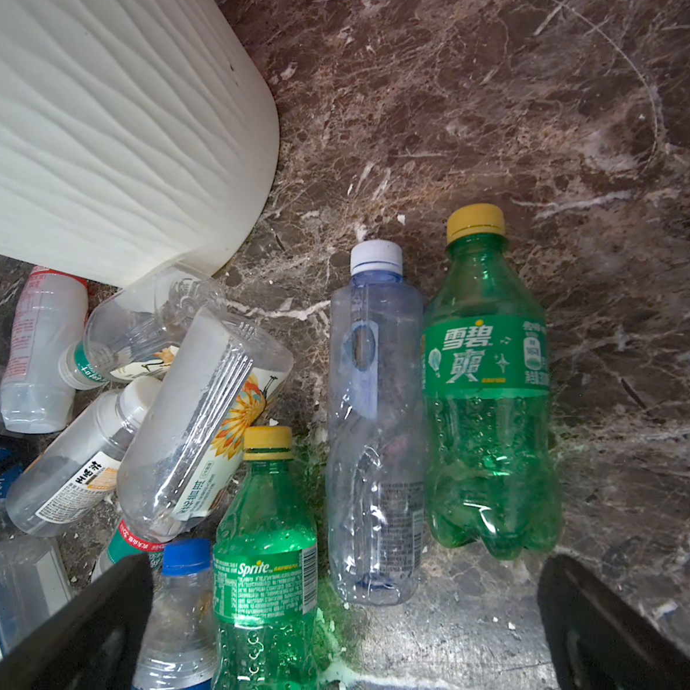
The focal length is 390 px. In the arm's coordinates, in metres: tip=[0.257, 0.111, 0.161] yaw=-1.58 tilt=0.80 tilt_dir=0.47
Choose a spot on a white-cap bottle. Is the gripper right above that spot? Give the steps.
White-cap bottle: pixel (66, 482)
Where the gripper would land: (436, 514)
Error right in the image: about -0.272 m
Error up in the image: about 0.002 m
Image right, in the arm's axes = (cos(yaw), sin(yaw)) = (cos(-1.58), sin(-1.58)) = (-0.009, -1.000)
Image up, in the arm's axes = (-sin(yaw), cos(yaw)) = (1.000, -0.009)
Move = error right * image right + error up * image up = -0.272 * (-0.009, -1.000) + 0.002 * (1.000, -0.009) = (0.004, 0.272) m
New position = tip + move = (0.257, 0.111) + (0.004, 0.272) = (0.261, 0.383) m
Length of the move = sqrt(0.004^2 + 0.272^2) = 0.272 m
Lined up (within 0.02 m)? 0.272 >= 0.02, so no
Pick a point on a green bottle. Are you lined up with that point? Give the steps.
Green bottle: pixel (493, 494)
Where the gripper would land: (436, 514)
Error right in the image: about 0.027 m
Error up in the image: about 0.010 m
Image right, in the arm's axes = (cos(yaw), sin(yaw)) = (cos(-1.58), sin(-1.58)) = (-0.009, -1.000)
Image up, in the arm's axes = (-sin(yaw), cos(yaw)) = (1.000, -0.009)
Move = error right * image right + error up * image up = 0.027 * (-0.009, -1.000) + 0.010 * (1.000, -0.009) = (0.010, -0.027) m
New position = tip + move = (0.257, 0.111) + (0.010, -0.027) = (0.267, 0.084) m
Length of the move = sqrt(0.010^2 + (-0.027)^2) = 0.029 m
Lined up (within 0.02 m)? 0.029 >= 0.02, so no
